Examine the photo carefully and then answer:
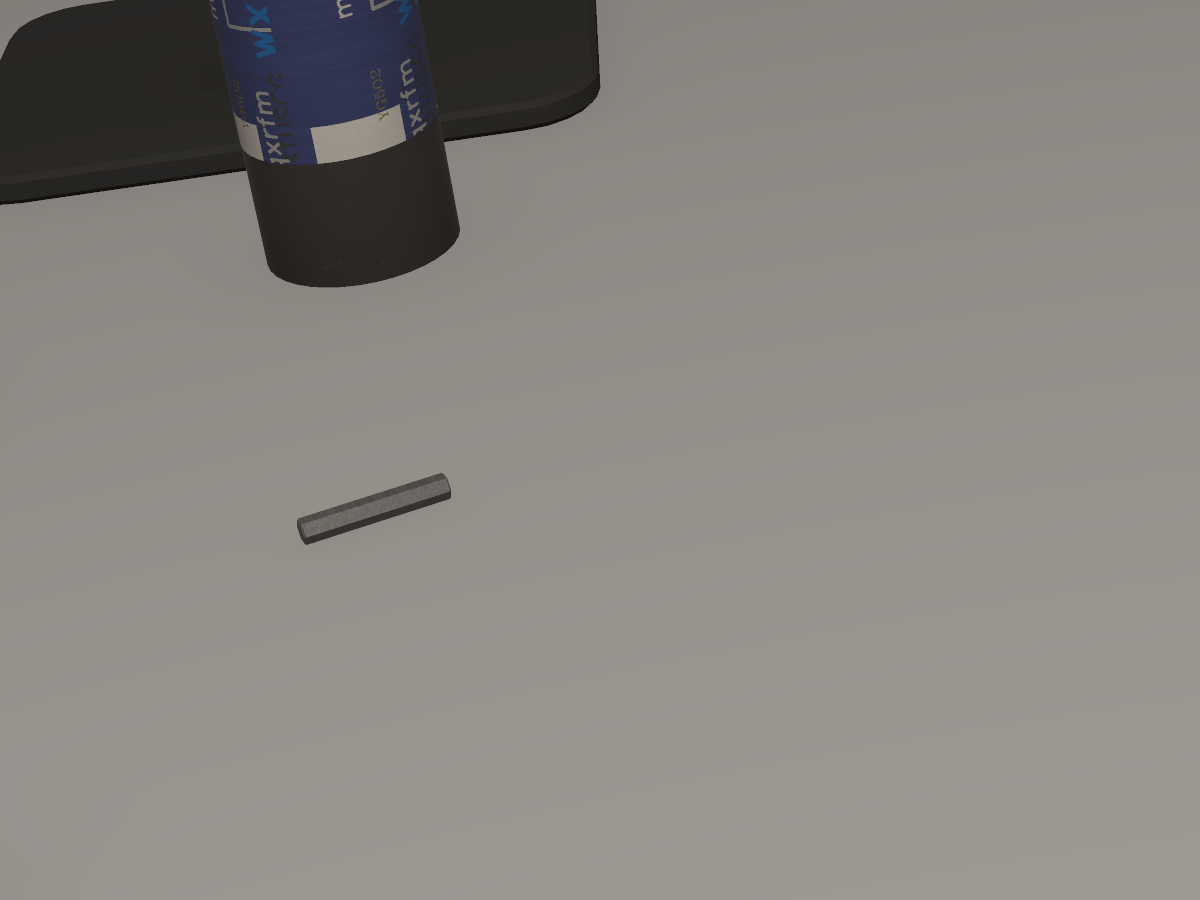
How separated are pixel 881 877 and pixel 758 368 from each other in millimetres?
228

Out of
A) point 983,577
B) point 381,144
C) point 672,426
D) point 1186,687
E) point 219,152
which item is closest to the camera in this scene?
point 1186,687

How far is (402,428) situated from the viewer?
30.62 inches

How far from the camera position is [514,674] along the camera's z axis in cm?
66.2

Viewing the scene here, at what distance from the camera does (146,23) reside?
3.517 ft

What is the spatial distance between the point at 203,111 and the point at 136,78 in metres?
0.051

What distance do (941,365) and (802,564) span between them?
0.333ft

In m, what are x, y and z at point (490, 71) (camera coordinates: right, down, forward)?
(-0.037, -0.127, 0.976)

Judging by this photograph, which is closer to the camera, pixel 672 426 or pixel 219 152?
pixel 672 426

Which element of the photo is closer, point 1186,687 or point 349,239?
point 1186,687

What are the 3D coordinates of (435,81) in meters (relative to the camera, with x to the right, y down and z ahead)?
(-0.055, -0.124, 0.975)

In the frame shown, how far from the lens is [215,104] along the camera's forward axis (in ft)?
3.237

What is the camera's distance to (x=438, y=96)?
96.2cm

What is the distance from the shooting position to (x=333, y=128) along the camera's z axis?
83.9 cm

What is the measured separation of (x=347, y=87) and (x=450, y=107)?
120 mm

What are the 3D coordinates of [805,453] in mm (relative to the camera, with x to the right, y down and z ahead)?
(52, 1, 733)

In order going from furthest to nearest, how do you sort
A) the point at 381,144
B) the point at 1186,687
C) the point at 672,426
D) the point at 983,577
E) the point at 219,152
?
the point at 219,152, the point at 381,144, the point at 672,426, the point at 983,577, the point at 1186,687

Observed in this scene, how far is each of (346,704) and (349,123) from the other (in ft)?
0.770

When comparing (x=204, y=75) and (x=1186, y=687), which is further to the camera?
(x=204, y=75)

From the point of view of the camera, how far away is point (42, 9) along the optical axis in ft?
3.728

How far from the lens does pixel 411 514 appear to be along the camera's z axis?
73.5 centimetres

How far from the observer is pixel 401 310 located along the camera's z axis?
843mm

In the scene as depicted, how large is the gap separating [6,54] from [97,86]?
0.063 metres
